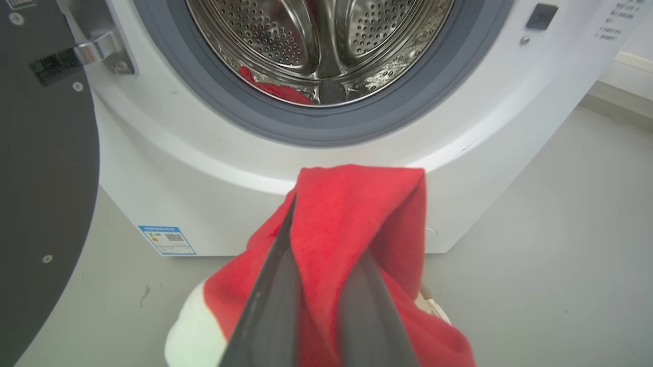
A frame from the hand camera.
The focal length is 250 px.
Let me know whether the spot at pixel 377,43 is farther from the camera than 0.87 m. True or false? False
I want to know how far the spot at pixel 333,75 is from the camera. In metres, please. ~0.66 m
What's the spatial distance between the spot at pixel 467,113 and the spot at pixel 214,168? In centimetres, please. ~34 cm
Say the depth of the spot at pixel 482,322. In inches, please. ~19 in
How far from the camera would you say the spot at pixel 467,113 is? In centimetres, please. ~31 cm
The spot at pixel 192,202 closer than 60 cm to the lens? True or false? True
